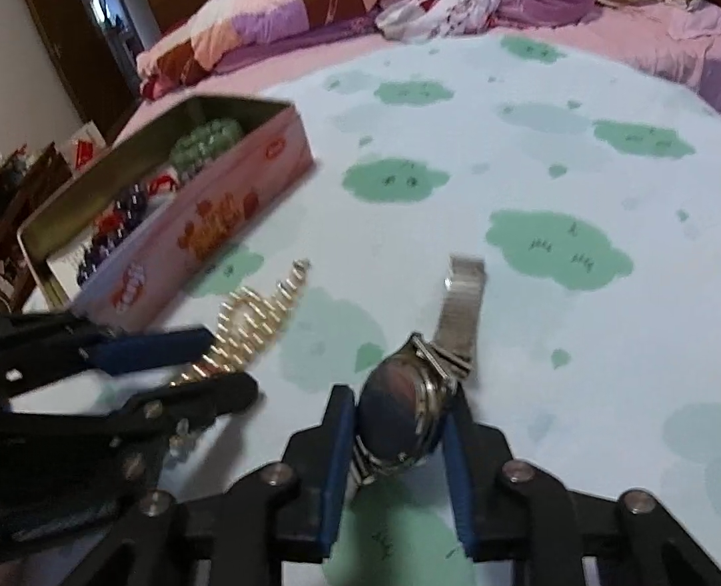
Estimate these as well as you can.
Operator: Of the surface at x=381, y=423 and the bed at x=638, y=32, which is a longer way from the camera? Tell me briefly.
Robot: The bed at x=638, y=32, I'd say.
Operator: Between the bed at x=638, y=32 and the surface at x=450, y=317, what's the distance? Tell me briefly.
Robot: Close to 44.0 inches.
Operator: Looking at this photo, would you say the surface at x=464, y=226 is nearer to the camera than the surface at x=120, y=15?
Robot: Yep
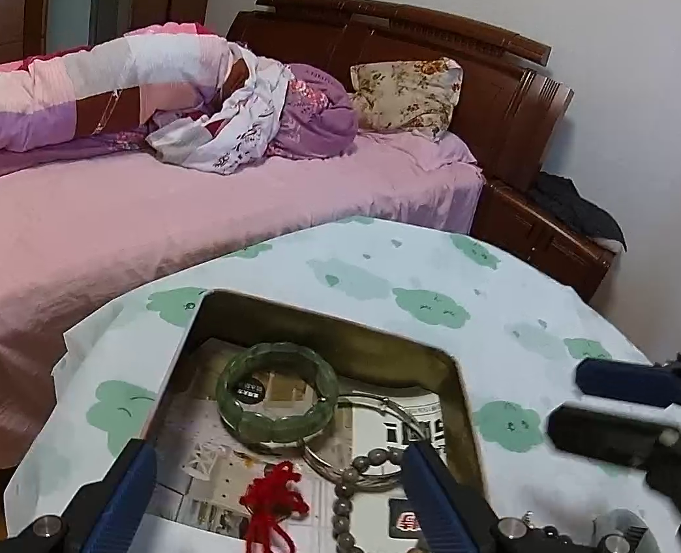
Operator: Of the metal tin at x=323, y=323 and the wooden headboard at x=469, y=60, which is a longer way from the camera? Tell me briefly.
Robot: The wooden headboard, I'd say.
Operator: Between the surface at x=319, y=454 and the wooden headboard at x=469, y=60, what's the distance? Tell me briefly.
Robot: Close to 64.6 inches.
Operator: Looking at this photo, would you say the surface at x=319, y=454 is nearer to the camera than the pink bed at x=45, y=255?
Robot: Yep
